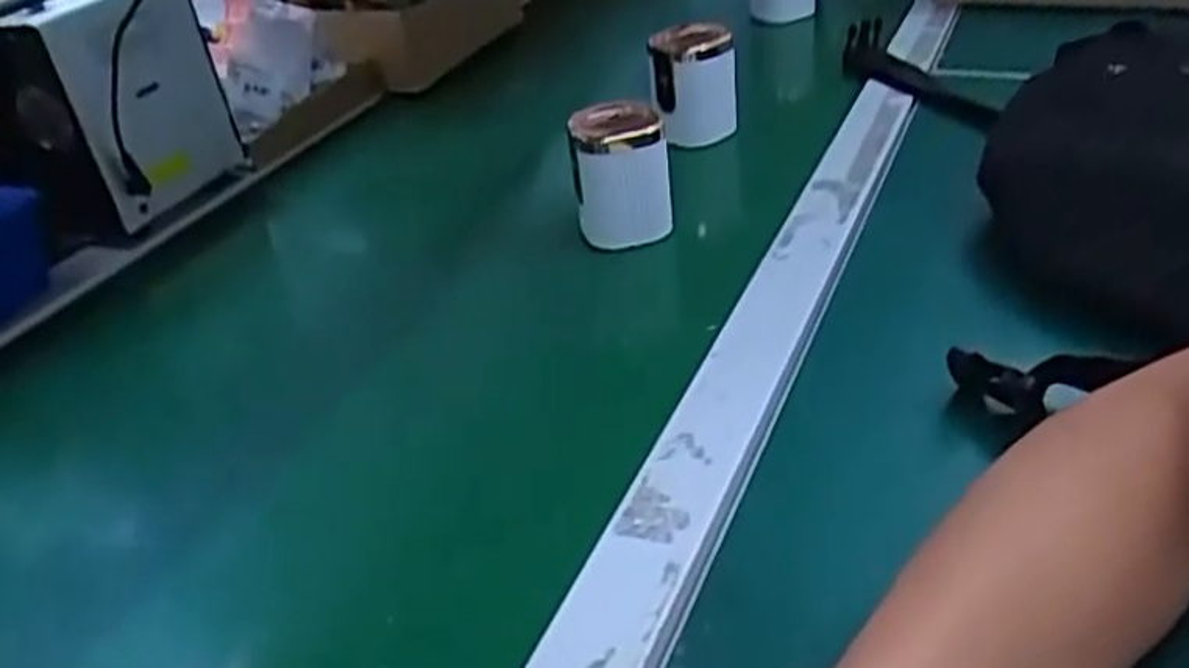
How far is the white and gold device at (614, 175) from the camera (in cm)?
62.9
